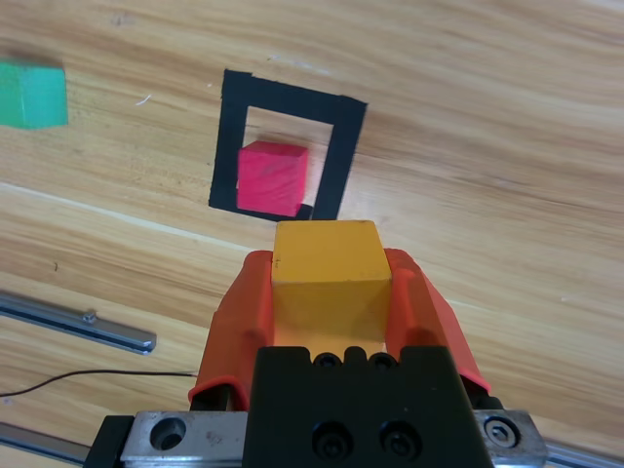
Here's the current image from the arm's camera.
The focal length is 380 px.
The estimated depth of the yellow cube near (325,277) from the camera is 126 mm.
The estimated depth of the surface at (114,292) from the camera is 352 mm.
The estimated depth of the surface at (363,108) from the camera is 263 mm.
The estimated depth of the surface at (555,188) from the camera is 266 mm.
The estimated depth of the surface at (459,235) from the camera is 288 mm.
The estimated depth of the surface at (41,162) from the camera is 311 mm.
